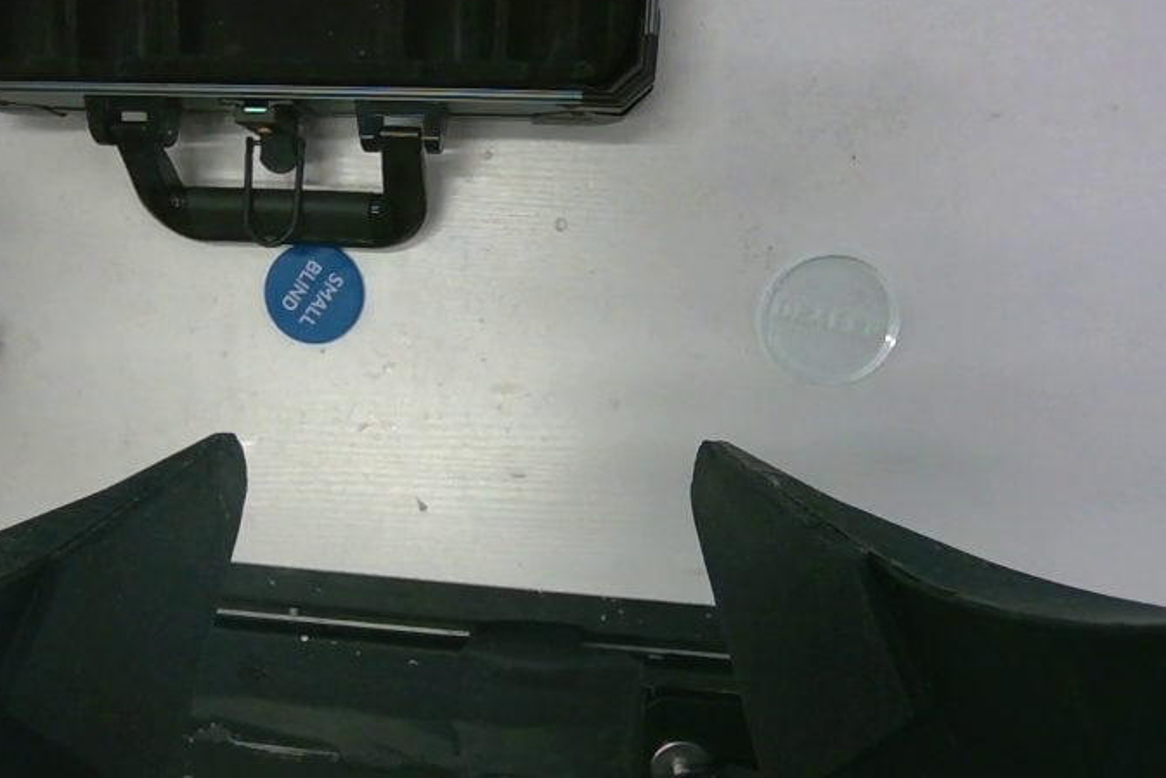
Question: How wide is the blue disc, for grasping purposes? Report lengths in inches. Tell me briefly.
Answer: For the blue disc, the width is 2.0 inches.

